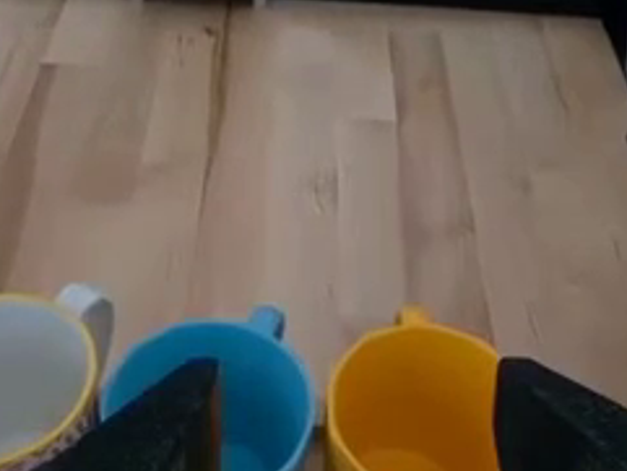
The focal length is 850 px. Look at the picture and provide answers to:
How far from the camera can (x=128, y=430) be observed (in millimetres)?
81

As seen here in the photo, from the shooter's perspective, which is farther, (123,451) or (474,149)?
(474,149)

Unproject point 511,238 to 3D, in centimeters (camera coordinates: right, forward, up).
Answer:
(13.2, 57.1, -0.2)

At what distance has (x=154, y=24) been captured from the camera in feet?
2.348

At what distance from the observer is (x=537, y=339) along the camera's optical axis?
0.510 metres

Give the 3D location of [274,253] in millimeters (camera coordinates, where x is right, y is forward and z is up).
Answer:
(-26, 543, -12)

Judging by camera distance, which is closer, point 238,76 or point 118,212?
point 118,212

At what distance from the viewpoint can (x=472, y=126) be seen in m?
0.654

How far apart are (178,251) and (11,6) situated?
0.326m

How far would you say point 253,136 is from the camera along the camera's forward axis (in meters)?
0.622

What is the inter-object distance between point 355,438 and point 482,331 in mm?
134

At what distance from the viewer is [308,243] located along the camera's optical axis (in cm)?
55.1

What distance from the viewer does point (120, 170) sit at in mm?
585

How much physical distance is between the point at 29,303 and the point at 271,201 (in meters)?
0.247

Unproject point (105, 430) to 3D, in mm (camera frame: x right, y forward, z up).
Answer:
(-20, 82, -19)

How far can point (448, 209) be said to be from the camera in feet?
1.919

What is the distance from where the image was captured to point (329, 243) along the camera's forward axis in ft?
1.814

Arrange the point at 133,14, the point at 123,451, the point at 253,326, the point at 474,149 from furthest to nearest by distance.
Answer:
the point at 133,14 → the point at 474,149 → the point at 253,326 → the point at 123,451

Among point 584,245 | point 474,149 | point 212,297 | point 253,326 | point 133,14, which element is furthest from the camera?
point 133,14

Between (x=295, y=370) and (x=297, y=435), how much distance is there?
0.029 m

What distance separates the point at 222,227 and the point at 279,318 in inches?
6.41

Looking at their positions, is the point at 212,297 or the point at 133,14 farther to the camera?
the point at 133,14

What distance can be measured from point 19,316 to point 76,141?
0.276m
